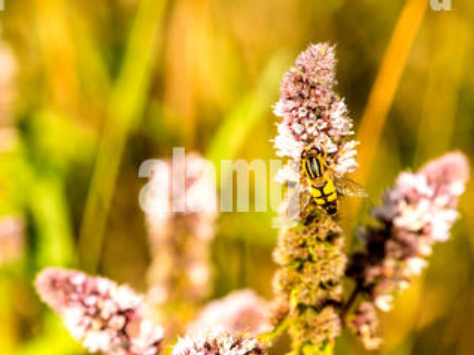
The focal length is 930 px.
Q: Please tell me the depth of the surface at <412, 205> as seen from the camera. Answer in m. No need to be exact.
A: 0.17 m
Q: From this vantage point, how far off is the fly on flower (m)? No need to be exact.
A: 0.16 m
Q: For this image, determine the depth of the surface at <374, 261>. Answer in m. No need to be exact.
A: 0.17 m
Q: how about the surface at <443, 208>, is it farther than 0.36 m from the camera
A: no
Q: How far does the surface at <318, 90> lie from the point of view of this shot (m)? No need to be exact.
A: 0.15 m
